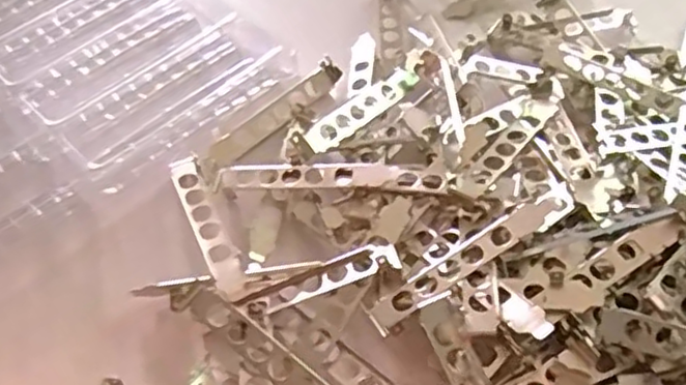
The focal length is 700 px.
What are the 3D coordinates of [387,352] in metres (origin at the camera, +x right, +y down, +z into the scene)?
(0.024, 0.088, 0.387)

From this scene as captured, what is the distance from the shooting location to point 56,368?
39.9cm

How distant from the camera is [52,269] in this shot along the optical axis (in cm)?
42.2

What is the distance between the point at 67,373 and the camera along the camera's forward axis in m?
0.40

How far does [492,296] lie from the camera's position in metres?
0.37

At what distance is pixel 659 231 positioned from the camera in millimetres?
388

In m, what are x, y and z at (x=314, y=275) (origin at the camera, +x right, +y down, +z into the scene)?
(-0.017, 0.048, 0.407)

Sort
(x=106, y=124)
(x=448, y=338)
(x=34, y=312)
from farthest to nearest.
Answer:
(x=106, y=124)
(x=34, y=312)
(x=448, y=338)

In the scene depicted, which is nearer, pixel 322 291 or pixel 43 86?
pixel 322 291

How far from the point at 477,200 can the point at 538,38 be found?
0.569 ft

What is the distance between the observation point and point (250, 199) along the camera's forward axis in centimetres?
45.2

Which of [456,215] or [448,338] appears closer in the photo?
[448,338]

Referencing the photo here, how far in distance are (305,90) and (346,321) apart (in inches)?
7.37

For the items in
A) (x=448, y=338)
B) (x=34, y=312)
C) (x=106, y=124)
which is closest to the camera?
(x=448, y=338)

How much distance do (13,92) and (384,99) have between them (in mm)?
263

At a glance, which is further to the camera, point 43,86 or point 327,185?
point 43,86

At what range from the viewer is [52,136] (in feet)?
1.59

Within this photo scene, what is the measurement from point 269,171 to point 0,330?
0.18 metres

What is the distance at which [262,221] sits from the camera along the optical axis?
44.5 centimetres

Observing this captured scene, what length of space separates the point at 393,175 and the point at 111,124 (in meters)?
0.21

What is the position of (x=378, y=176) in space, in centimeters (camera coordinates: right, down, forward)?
(2.2, -1.0, 43.3)

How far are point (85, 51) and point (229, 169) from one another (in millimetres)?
168

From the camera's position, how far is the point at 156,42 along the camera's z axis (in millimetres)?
551
